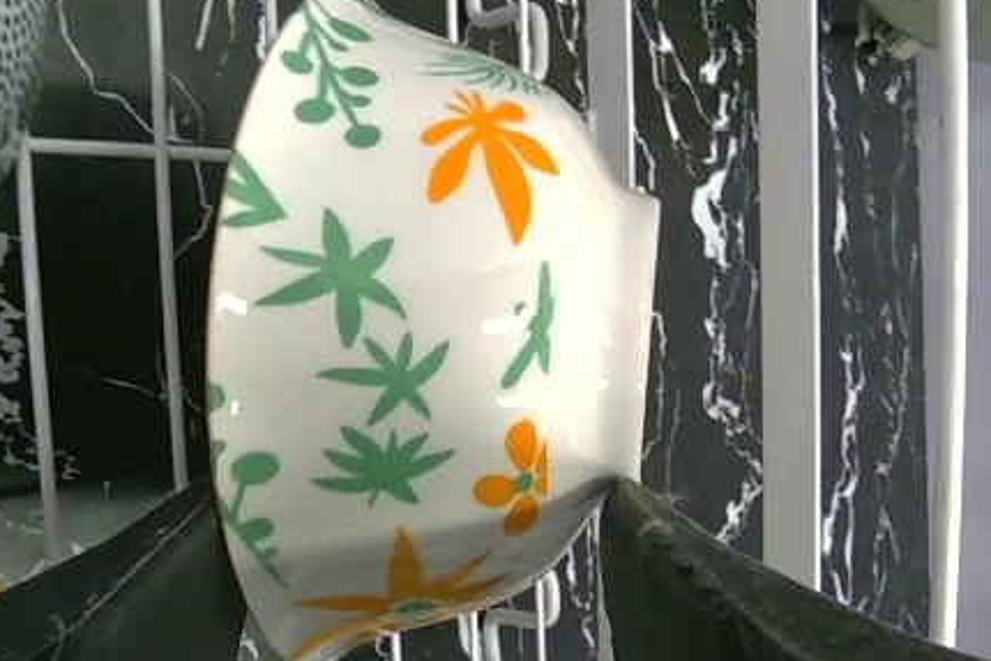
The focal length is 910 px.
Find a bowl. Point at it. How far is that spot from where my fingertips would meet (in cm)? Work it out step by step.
Where the fingertips would meet: pixel (421, 492), depth ≈ 14.9 cm
Bowl: pixel (432, 284), depth ≈ 11.8 cm
Forward = object depth - fingertip depth = 11.8 - 14.9 = -3.1 cm
Right of the fingertips ≈ 0.2 cm
Down from the fingertips ≈ -3.1 cm
Distance = √(forward² + right² + down²) = √((-3.1)² + 0.2² + (-3.1)²) = 4.4 cm
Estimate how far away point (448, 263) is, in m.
0.119
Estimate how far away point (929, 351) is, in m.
0.553
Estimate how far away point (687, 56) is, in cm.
36.7
